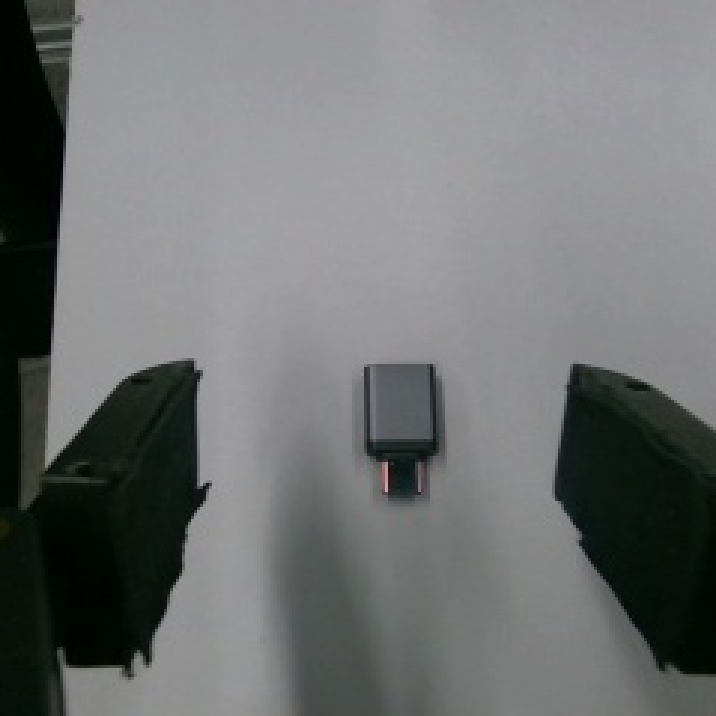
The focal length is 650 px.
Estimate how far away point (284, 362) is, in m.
0.144
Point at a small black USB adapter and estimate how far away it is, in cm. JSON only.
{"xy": [401, 425], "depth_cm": 12.9}
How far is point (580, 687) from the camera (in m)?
0.119
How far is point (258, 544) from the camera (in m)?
0.131
